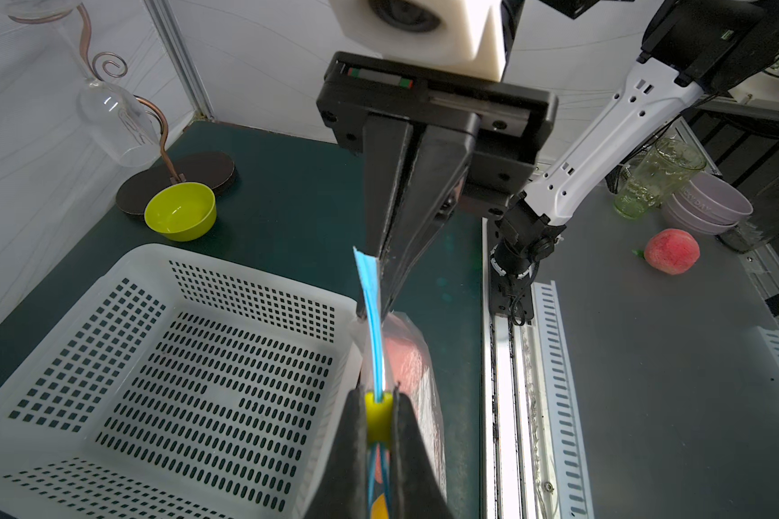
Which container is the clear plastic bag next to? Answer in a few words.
The white basket with holes
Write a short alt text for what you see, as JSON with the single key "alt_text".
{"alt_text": "Robot grippers at a clear bag with a blue strip, beside an empty white basket on a dark green surface"}
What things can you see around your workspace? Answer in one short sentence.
I can see a white plastic basket, a lime green bowl, a clear glass vessel on a curled copper-coloured stand, a peach-like fruit, stacked pale bowls, a clear glass, a clear bag and robot arms.
